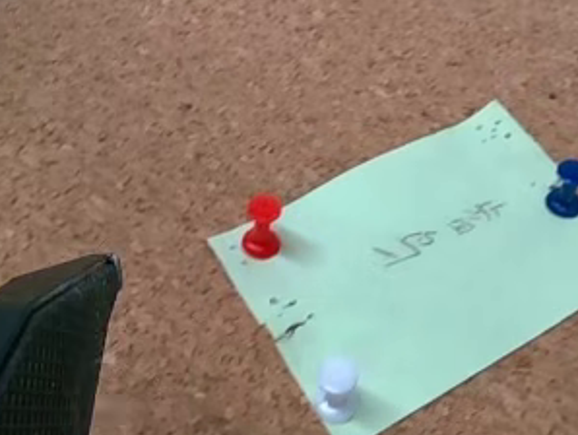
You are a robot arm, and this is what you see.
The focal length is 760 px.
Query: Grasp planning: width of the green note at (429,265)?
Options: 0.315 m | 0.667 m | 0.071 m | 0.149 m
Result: 0.071 m
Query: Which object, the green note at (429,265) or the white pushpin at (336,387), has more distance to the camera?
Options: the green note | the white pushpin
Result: the green note
